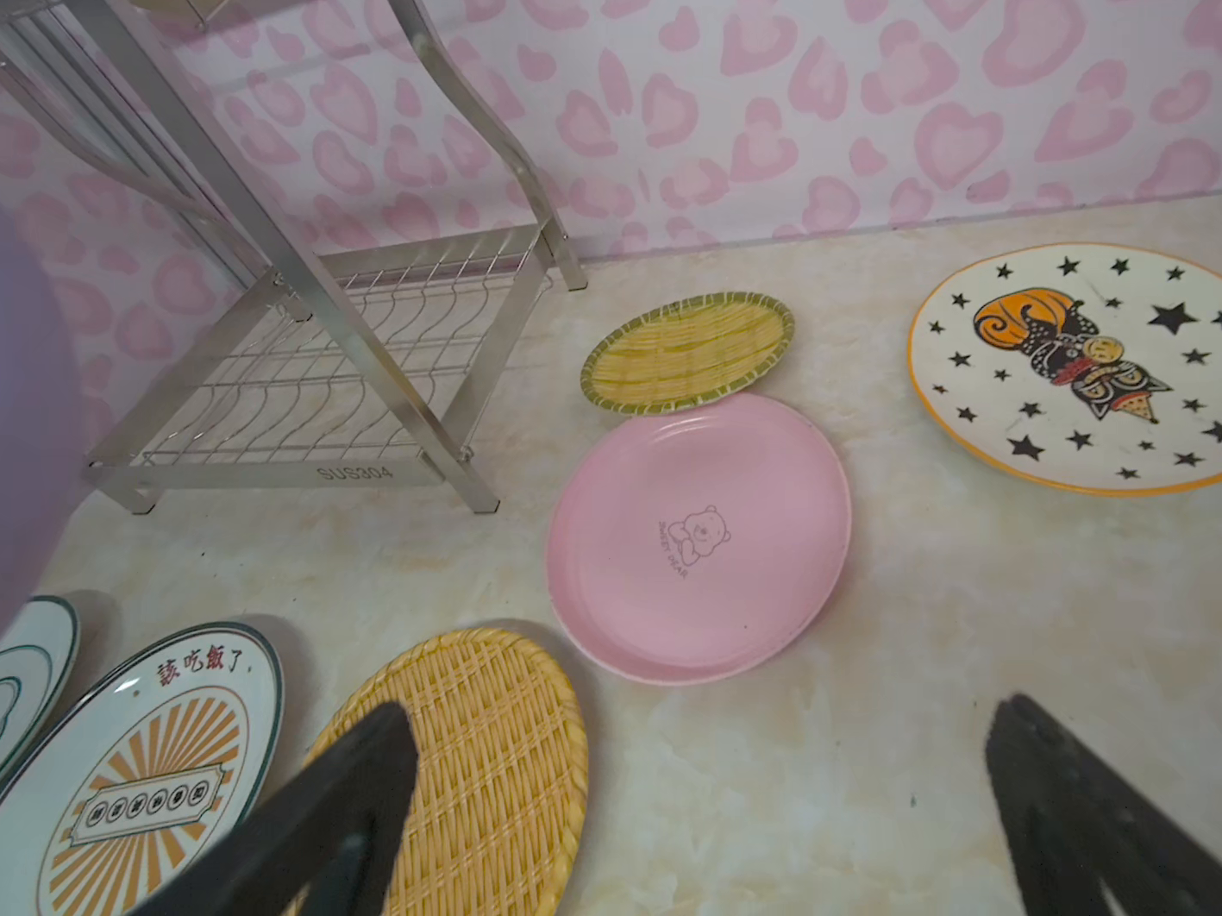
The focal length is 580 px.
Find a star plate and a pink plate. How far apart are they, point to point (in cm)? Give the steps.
Star plate: pixel (1107, 367), depth ≈ 39.1 cm
Pink plate: pixel (699, 536), depth ≈ 38.7 cm
Offset across the image ≈ 29.5 cm
Depth offset = 39.1 - 38.7 = 0.4 cm
Straight-line distance = √(offset across the image² + depth offset²) = √(29.5² + 0.4²) = 29.5 cm
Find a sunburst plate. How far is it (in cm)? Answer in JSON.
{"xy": [134, 780], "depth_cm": 37.0}
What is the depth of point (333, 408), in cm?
59.2
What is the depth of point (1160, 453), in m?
0.338
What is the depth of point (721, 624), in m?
0.346
